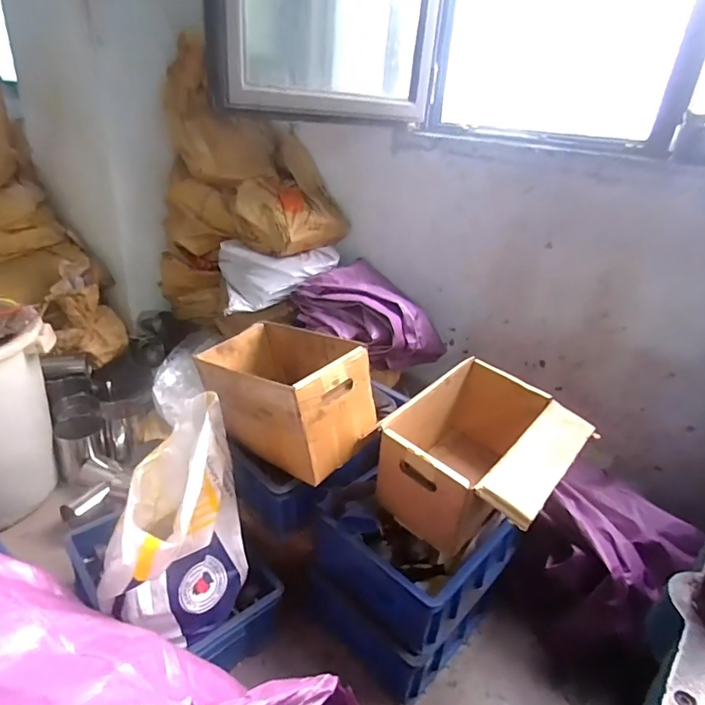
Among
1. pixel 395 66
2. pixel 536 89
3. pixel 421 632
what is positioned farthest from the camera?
pixel 395 66

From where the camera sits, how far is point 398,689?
88.8 centimetres

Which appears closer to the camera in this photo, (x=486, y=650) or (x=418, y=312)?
(x=486, y=650)

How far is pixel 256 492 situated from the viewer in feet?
3.03

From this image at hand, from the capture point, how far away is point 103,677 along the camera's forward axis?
524mm

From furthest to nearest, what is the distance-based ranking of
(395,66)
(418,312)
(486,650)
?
(395,66)
(418,312)
(486,650)

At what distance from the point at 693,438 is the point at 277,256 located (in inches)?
46.18

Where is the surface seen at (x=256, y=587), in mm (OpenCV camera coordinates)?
(-188, 461, 947)

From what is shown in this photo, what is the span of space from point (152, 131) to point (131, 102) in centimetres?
10.0

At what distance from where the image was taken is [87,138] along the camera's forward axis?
1.60 m

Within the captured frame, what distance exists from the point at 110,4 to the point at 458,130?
1.05 metres

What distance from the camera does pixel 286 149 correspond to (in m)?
1.62

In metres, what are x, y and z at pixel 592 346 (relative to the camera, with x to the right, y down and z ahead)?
(0.605, -0.016, 1.214)

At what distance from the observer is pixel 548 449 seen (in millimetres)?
818

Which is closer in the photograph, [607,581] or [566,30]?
[607,581]

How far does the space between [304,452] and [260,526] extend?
0.837 feet

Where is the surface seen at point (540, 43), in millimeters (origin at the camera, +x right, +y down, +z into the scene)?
(525, -863, 1349)

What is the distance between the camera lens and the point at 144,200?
165.3cm

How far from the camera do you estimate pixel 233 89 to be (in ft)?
3.47

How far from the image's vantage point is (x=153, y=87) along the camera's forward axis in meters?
1.53

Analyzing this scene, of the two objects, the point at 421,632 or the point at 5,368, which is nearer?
the point at 421,632

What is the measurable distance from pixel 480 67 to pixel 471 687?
5.485 feet

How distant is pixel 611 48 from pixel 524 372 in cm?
82.3
